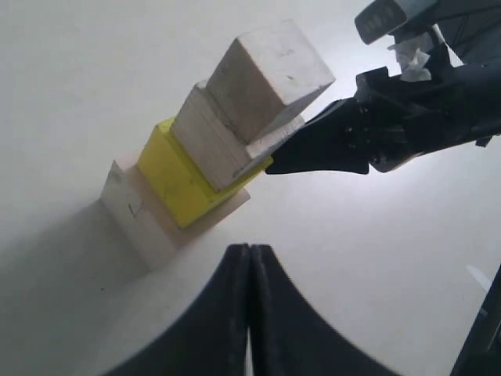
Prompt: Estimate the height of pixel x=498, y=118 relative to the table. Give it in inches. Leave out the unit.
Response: 8.9

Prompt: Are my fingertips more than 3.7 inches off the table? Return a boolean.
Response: True

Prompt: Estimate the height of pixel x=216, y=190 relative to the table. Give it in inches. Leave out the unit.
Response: 5.5

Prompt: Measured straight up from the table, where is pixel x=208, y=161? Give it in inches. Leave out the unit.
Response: 6.1

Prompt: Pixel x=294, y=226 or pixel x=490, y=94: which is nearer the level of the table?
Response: pixel x=294, y=226

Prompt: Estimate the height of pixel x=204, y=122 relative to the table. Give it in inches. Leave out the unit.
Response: 6.9

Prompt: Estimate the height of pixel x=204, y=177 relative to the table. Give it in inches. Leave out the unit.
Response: 5.5

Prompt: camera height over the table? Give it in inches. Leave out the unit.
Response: 13.4

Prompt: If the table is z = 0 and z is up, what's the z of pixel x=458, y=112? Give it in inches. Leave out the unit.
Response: 8.5

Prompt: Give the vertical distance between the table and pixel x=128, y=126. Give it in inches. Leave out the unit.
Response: 0.0

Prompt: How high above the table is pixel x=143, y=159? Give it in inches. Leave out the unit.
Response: 3.8

